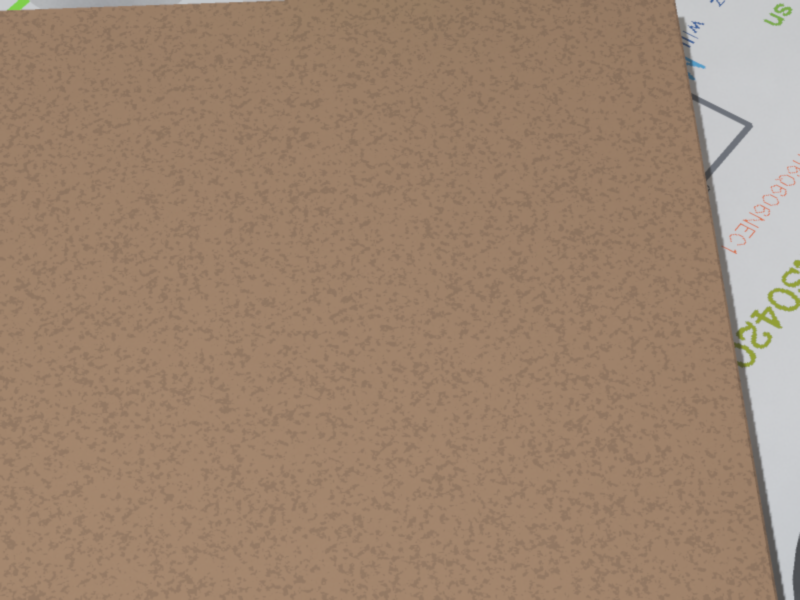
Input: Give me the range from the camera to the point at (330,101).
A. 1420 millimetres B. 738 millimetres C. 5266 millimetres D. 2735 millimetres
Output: B
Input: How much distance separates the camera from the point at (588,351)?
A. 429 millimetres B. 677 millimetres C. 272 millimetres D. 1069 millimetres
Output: B
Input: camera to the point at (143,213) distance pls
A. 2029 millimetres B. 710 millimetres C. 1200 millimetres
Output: B
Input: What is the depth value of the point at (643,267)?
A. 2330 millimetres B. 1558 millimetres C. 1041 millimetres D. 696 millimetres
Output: D
